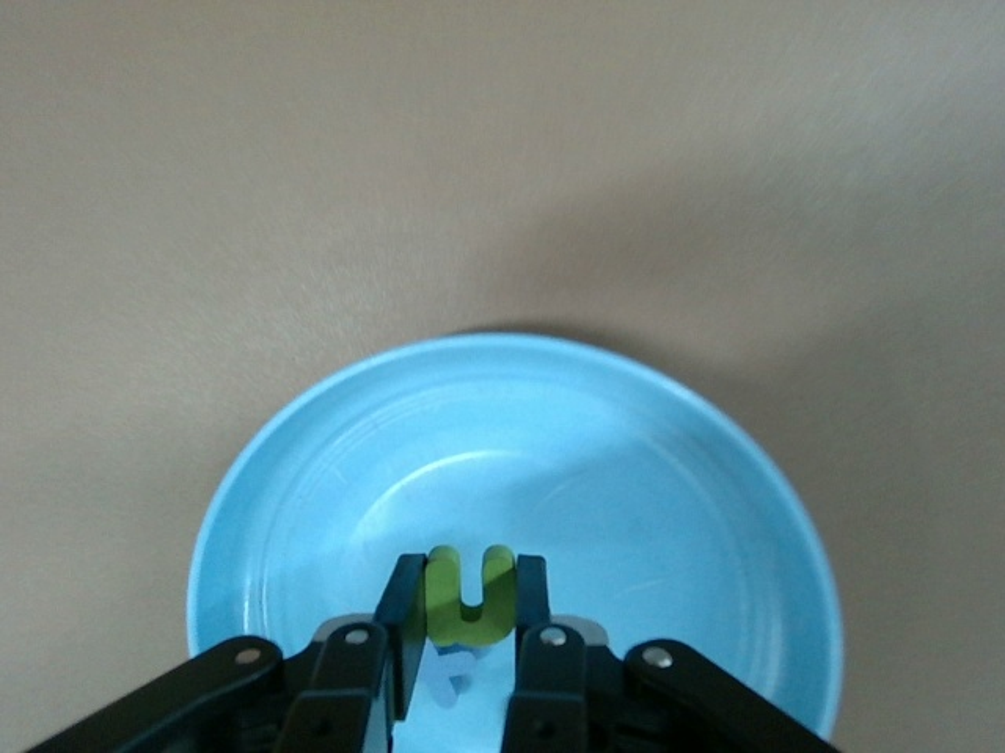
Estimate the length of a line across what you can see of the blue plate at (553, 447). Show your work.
Real size ≈ 17.5 cm
Edges: (227, 475), (823, 554)
Size in the image = √((823 - 227)² + (554 - 475)²) = 601 px
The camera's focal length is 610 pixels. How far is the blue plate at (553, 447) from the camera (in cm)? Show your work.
Depth = focal length × real size / size in the image = 610 × 17.5 / 601 = 17.8 cm
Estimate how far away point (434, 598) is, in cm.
14.6
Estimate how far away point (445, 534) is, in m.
0.203
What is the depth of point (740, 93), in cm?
17.9
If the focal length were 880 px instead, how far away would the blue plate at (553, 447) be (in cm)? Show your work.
Depth = focal length × real size / size in the image = 880 × 17.5 / 601 = 25.6 cm
